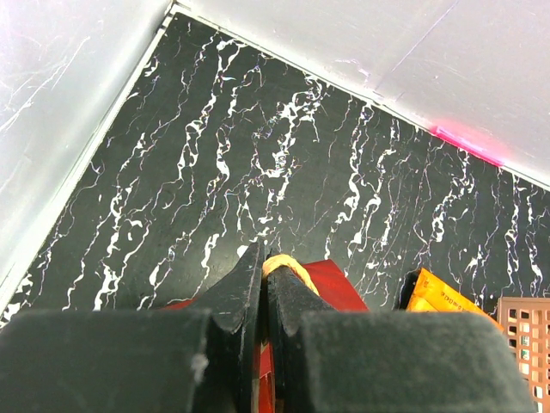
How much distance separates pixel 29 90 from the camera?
0.349 meters

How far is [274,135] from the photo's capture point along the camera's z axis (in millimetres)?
556

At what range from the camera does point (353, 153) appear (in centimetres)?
58.4

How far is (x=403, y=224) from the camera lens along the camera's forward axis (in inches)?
22.57

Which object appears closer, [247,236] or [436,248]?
[247,236]

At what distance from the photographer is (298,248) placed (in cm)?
51.9

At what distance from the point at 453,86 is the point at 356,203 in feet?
0.829

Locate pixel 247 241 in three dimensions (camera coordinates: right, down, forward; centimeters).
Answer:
(-3.2, 4.8, 50.3)

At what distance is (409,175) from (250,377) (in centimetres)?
59.9

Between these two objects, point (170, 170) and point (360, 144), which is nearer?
point (170, 170)

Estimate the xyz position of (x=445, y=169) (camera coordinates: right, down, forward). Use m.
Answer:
(0.329, -0.072, 0.623)

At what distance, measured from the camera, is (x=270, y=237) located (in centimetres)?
51.2

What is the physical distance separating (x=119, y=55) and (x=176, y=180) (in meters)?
0.204

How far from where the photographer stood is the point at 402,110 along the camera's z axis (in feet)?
2.059

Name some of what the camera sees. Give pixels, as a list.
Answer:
- thin cord handle (300,268)

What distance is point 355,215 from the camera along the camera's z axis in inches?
21.89

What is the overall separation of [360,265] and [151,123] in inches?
15.47

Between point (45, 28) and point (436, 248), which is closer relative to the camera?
point (45, 28)
